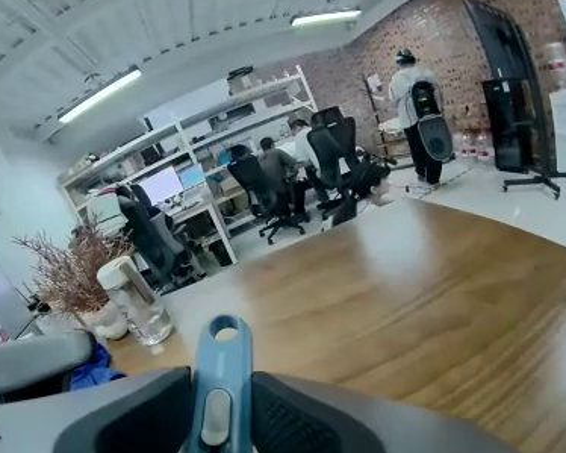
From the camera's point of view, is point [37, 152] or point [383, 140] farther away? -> Point [383, 140].
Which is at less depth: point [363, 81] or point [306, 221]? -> Point [306, 221].
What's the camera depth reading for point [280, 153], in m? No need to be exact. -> ~2.5 m.
